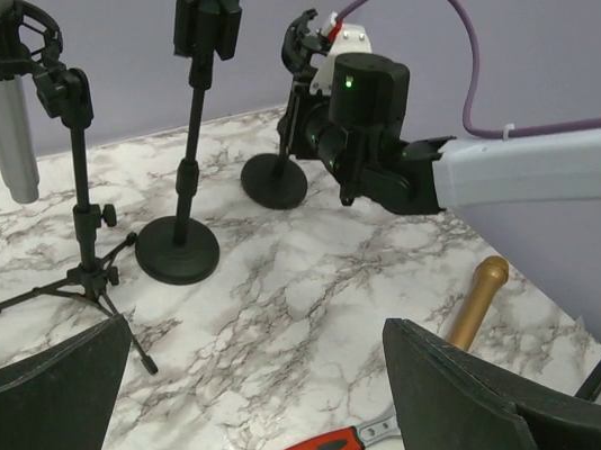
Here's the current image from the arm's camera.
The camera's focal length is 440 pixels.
**For someone behind the camera facing the same way, is the silver microphone at x=0, y=98 on their right-hand side?**
no

**Coming at the silver microphone at x=0, y=98 from the side nearest the gripper: is that from the left or right in the image?**
right

